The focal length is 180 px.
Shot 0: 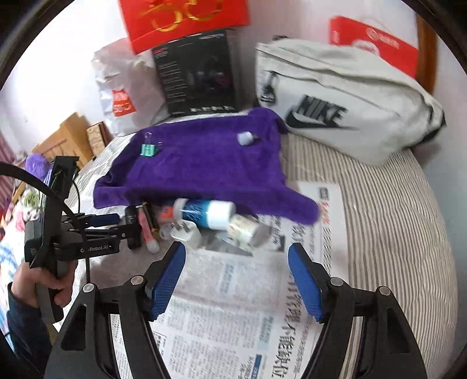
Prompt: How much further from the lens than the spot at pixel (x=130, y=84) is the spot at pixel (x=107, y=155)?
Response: Close to 10 cm.

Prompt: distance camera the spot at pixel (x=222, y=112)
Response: It's roughly 45 cm from the lens.

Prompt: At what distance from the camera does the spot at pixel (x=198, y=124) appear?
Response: About 36 cm.

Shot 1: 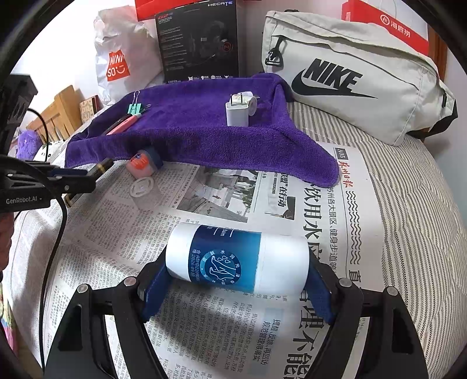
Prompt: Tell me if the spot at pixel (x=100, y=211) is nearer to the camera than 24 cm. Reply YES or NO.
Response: YES

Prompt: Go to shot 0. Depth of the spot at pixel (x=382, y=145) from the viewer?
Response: Somewhere near 22 cm.

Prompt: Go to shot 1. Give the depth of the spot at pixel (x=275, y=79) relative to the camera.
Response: 25 cm, roughly.

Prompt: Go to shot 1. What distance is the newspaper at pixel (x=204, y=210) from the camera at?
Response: It's 14 cm away.

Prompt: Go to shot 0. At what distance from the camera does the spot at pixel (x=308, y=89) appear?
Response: Maybe 25 cm.

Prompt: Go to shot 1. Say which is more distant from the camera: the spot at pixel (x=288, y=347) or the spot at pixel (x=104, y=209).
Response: The spot at pixel (x=104, y=209) is further away.

